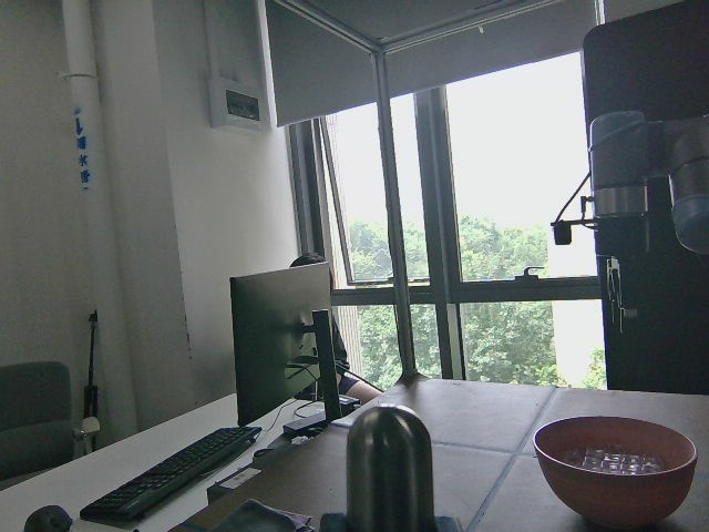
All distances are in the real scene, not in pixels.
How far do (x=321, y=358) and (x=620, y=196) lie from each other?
0.801 m

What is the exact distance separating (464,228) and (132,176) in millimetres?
1751

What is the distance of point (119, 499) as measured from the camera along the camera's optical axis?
104.9cm

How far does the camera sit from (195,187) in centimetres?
253.9

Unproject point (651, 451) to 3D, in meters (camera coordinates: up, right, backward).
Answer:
(-0.260, 0.422, -0.730)

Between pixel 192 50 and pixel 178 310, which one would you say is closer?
pixel 178 310

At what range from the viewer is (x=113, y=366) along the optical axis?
99.50 inches

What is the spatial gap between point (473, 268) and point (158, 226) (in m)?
1.658

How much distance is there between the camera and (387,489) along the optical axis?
0.462ft

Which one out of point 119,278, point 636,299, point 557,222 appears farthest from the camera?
point 119,278

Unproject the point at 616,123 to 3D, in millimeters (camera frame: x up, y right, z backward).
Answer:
(214, 385, -758)

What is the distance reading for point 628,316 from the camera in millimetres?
767

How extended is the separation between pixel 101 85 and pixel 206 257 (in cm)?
101.0

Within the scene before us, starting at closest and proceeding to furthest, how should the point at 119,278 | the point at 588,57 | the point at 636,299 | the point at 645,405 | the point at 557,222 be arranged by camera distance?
the point at 636,299
the point at 557,222
the point at 645,405
the point at 588,57
the point at 119,278

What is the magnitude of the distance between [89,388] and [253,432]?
171.6 cm

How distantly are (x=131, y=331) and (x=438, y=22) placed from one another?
2.051 metres

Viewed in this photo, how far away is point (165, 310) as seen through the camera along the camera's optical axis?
8.030 ft

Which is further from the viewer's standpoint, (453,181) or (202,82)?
(453,181)

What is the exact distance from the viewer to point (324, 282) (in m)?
1.506

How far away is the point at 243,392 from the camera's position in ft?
3.614

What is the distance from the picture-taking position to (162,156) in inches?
94.63

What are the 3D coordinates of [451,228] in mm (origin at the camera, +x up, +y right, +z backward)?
(225, 539, -2883)

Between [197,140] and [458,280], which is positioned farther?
[458,280]
